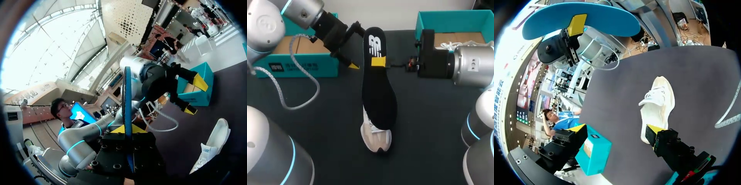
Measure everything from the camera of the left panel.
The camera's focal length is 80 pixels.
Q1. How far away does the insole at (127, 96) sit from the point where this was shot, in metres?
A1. 0.102 metres.

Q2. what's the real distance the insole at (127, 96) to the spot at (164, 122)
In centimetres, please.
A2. 70.9 centimetres.

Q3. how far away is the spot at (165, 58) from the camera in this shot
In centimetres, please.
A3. 543.3 centimetres.

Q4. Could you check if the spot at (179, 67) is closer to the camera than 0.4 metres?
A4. Yep.

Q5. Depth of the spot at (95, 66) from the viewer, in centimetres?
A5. 755.4 centimetres.

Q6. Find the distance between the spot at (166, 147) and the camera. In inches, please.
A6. 16.8 inches.

